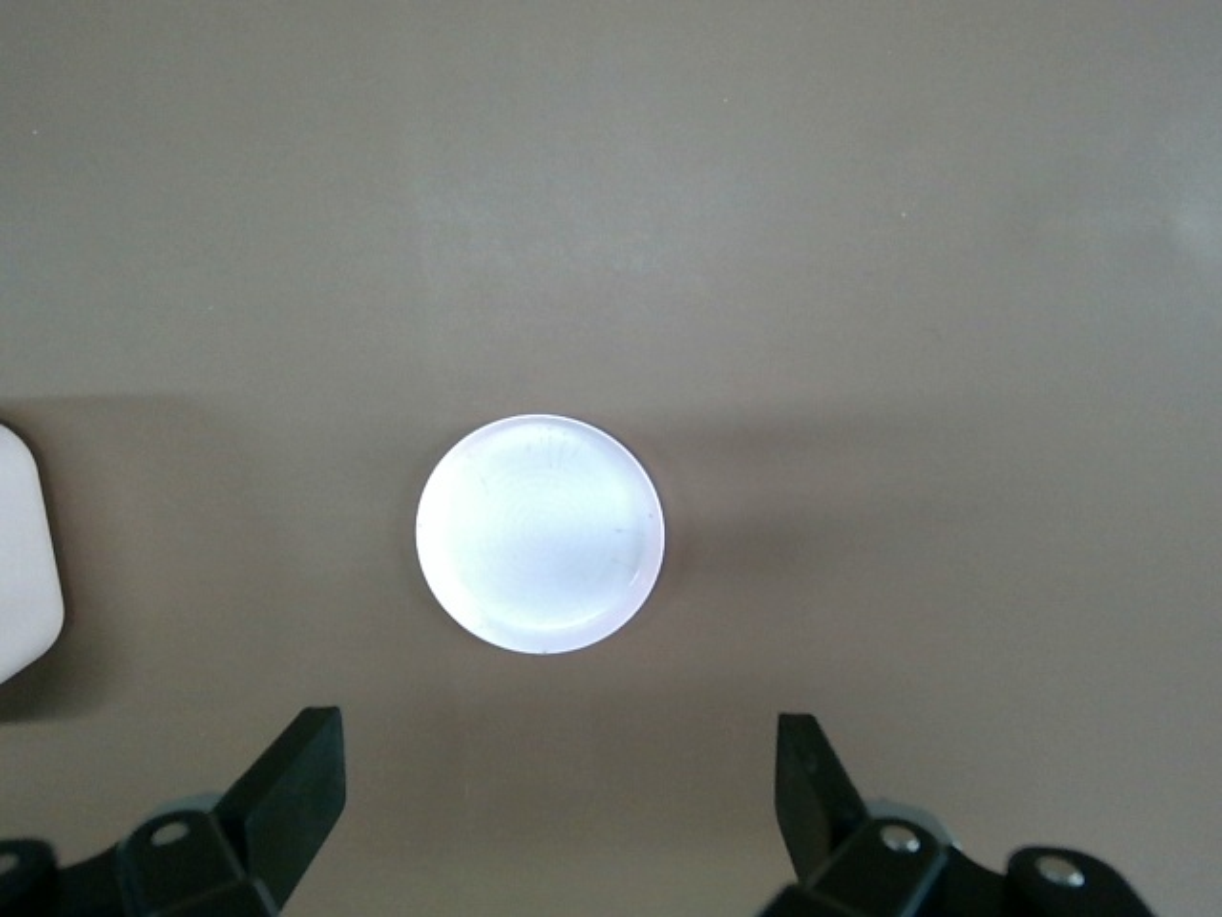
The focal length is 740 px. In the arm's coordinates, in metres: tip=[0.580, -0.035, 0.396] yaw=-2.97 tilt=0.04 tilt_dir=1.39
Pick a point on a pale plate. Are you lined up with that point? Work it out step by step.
Pale plate: pixel (541, 533)
Going straight down, the gripper lands at: (604, 459)
Offset right in the image ≈ -0.050 m
Offset up in the image ≈ -0.057 m
Image right, in the arm's axes = (cos(yaw), sin(yaw)) = (cos(-2.97), sin(-2.97)) = (-0.985, -0.171)
Image up, in the arm's axes = (-sin(yaw), cos(yaw)) = (0.171, -0.985)
Move = offset right × image right + offset up × image up = -0.050 × (-0.985, -0.171) + (-0.057) × (0.171, -0.985) = (0.040, 0.065) m
New position = tip + move = (0.580, -0.035) + (0.040, 0.065) = (0.620, 0.030) m
Distance to move = √(0.040² + 0.065²) = 0.076 m
Lined up (within 0.02 m)? 0.076 ≥ 0.02, so no
